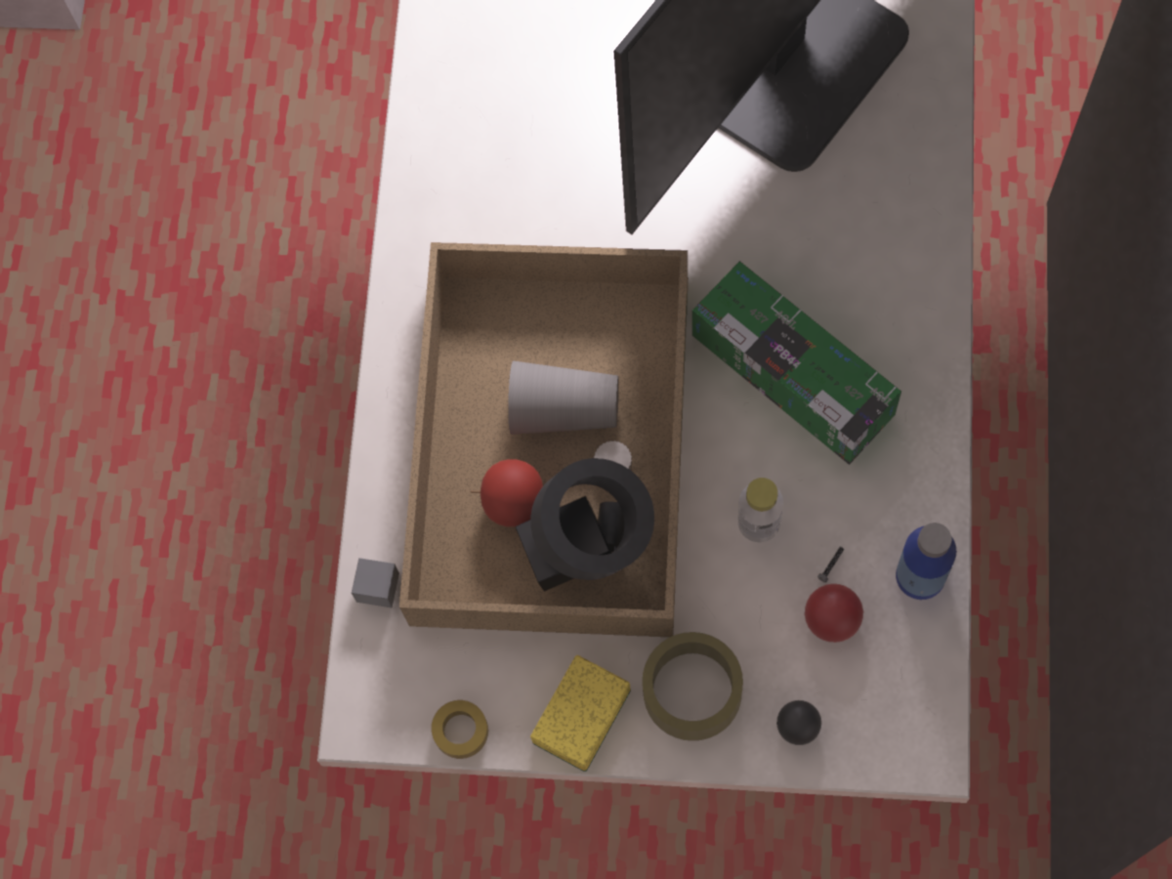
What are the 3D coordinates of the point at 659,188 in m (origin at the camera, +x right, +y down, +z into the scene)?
(0.073, -0.249, 2.085)

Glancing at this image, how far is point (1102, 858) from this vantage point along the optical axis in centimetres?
231.2

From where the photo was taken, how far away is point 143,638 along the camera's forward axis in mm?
2808

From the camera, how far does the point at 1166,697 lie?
202.1 centimetres

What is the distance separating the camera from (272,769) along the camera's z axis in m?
2.742

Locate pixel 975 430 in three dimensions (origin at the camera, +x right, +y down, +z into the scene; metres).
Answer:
(0.527, -0.013, 2.848)

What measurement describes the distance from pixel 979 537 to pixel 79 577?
1.209 meters

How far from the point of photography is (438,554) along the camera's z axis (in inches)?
82.29

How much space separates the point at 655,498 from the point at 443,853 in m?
0.802

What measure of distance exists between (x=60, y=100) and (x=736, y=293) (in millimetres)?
1394

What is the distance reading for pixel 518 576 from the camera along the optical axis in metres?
2.079

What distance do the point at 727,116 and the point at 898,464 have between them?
393 mm

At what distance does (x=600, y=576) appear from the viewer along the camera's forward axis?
2.001 metres

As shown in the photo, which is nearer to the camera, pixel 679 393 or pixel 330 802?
pixel 679 393

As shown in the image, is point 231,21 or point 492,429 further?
point 231,21

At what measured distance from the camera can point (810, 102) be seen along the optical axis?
2.226 meters

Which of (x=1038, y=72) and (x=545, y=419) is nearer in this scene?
(x=545, y=419)
